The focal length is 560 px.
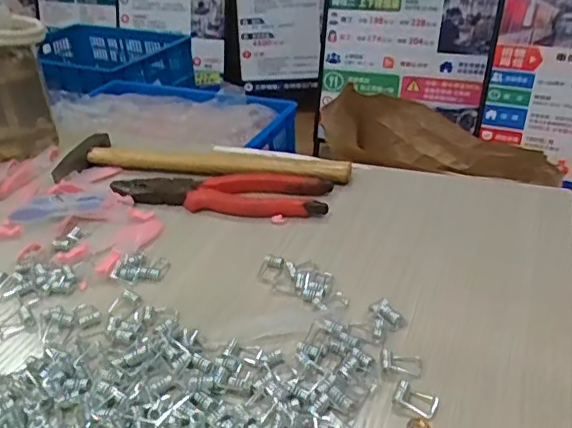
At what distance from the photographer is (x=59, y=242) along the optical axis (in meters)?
0.43

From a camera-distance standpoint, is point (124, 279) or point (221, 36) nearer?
point (124, 279)

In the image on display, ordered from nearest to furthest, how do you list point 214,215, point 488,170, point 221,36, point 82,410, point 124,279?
point 82,410 < point 124,279 < point 214,215 < point 488,170 < point 221,36

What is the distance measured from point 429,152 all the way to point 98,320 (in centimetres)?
85.9

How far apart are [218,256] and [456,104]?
1723 millimetres

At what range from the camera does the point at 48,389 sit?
0.31 meters

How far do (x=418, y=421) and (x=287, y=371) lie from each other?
0.08 metres

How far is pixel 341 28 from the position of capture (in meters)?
2.07

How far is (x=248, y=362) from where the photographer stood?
0.32m

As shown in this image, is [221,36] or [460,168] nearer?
[460,168]

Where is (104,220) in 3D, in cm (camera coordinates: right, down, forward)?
(-14.9, 0.5, 46.1)

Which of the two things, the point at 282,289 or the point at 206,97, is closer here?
the point at 282,289

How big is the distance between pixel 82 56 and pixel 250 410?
2.75 m

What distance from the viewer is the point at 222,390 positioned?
0.30 meters

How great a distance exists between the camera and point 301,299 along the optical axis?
1.188ft

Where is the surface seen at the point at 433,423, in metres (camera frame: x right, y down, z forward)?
(0.074, 0.105, 0.283)

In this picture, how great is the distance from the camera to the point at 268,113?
1548 mm

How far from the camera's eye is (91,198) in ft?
1.51

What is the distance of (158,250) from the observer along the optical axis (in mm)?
417

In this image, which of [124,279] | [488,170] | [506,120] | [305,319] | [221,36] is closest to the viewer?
[305,319]

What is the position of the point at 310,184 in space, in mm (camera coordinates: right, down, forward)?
(20, -24, 462)

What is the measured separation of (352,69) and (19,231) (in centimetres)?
191.9

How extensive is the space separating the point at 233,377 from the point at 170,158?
0.27m
